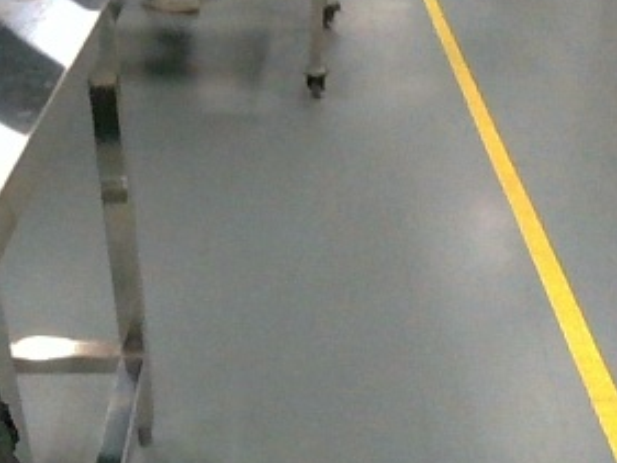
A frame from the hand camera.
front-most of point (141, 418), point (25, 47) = point (25, 47)
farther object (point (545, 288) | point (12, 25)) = point (545, 288)
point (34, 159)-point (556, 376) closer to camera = point (34, 159)
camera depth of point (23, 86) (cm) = 76.9
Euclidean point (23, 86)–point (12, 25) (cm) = 18.6
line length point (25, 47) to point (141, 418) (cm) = 79.5
